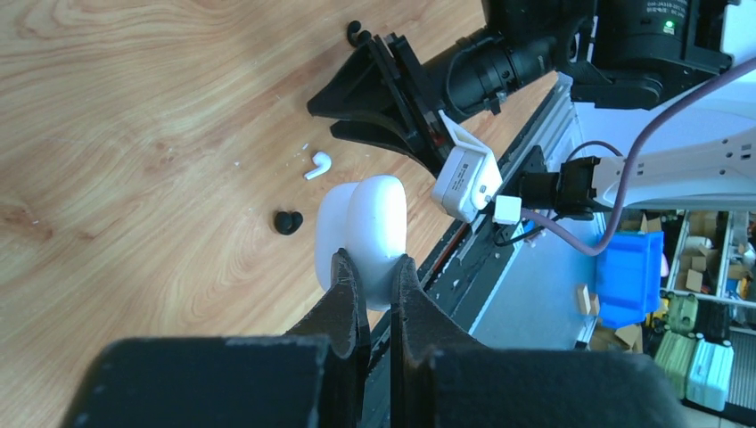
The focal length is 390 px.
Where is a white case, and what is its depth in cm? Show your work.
Pixel: (707, 391)
Endpoints: (704, 406), (716, 344)
Size in the image = √((716 - 704)² + (406 - 344)²) = 63 px
Real size ≈ 52.2 cm
Distance = focal length × real size / size in the image = 390 × 52.2 / 63 = 323.1 cm
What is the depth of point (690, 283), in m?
3.766
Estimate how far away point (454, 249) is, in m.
0.550
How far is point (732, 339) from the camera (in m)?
3.426
